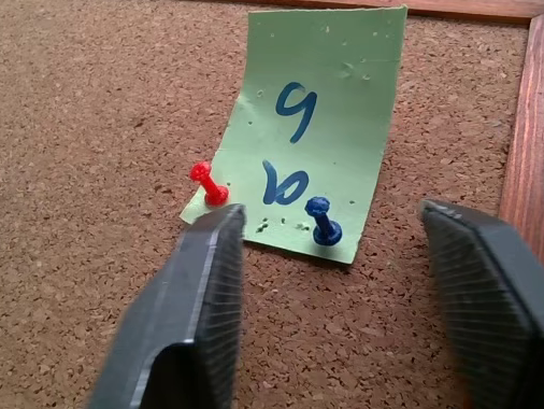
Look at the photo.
> Distance of the spot at pixel (x=95, y=208) from the lens? Tell me briefly.
About 5.2 inches.
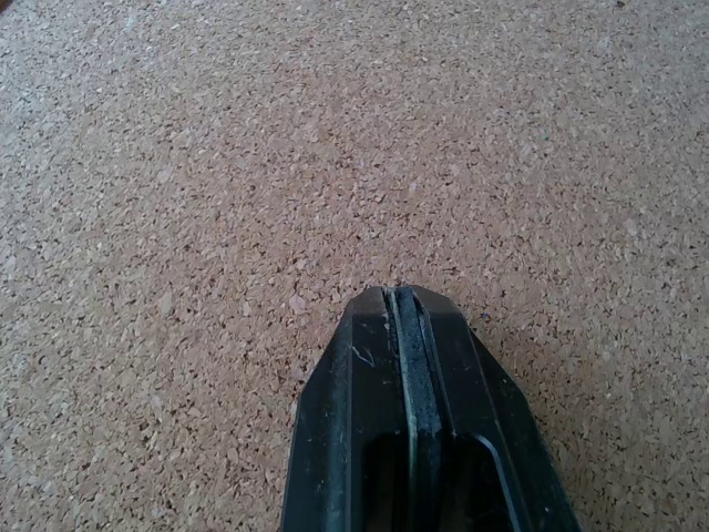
> Distance of the spot at pixel (x=509, y=378) from the lens? Tell me briefly.
About 2.8 inches.
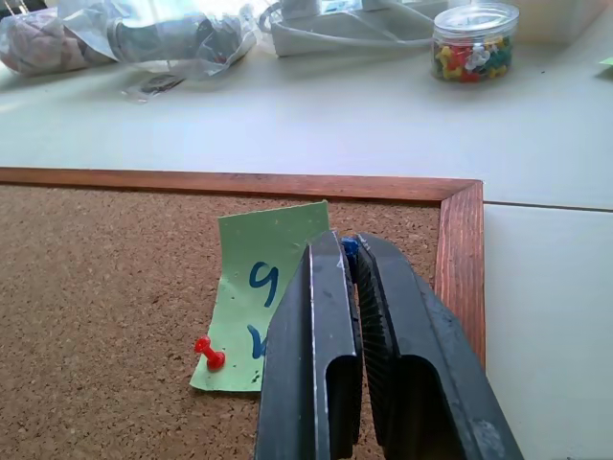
> Distance of the spot at pixel (x=227, y=272) from the lens? Tell me briefly.
About 6.6 inches.
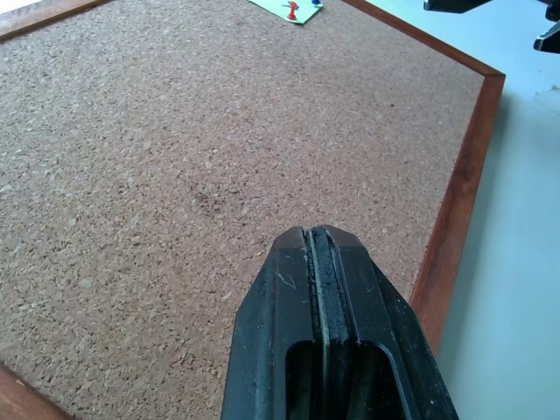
> Distance of the spot at pixel (x=406, y=337) from the lens? Tell me briefly.
About 2.4 inches.
